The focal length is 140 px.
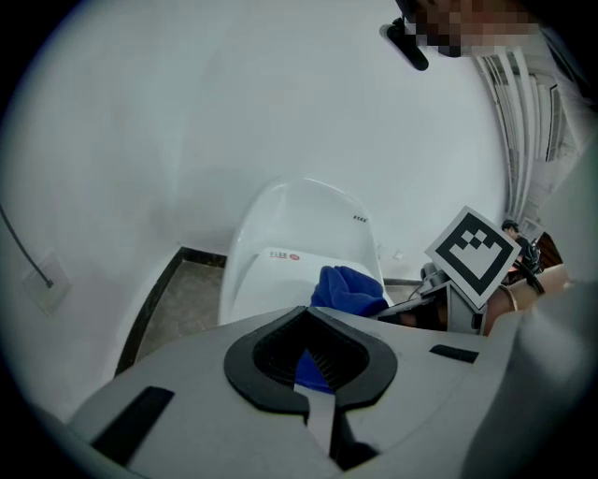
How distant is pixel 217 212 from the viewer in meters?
0.602

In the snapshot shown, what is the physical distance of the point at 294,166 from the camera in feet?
1.875

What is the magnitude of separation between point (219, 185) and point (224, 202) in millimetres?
80

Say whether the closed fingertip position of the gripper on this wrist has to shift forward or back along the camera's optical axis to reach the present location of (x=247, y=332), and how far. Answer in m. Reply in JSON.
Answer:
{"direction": "back", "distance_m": 0.043}

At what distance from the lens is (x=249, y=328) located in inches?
2.80

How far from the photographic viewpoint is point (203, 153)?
0.465 metres

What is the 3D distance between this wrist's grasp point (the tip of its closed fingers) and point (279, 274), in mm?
158

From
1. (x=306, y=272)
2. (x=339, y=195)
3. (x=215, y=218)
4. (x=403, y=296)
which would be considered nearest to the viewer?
(x=306, y=272)

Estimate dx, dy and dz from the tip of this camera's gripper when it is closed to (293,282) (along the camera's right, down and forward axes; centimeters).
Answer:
(-2.3, 2.9, 14.9)

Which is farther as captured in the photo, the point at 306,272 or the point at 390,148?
the point at 390,148

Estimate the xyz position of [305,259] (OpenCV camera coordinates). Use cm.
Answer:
(0.7, 4.7, 31.1)

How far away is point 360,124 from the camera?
52.0cm

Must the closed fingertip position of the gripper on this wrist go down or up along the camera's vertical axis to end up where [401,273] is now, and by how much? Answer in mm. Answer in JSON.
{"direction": "down", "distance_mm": 283}

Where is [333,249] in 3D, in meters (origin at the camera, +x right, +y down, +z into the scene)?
(0.092, 0.032, 0.410)

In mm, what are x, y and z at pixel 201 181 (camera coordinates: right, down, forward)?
(-442, -249, 520)

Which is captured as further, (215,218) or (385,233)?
(385,233)

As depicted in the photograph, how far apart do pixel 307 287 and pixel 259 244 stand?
13.5 centimetres

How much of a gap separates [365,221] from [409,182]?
0.623 m

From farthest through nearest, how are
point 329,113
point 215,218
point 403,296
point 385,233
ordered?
point 403,296 → point 385,233 → point 215,218 → point 329,113

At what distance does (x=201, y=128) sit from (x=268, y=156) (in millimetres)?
311

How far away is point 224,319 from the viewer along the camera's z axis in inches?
6.85

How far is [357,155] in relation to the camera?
593 millimetres

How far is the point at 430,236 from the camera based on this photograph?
39.37 inches

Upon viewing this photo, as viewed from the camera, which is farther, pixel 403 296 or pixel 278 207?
pixel 403 296

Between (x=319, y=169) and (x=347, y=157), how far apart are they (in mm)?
149

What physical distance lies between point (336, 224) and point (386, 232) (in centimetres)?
67.2

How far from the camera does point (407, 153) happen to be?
62.3 centimetres
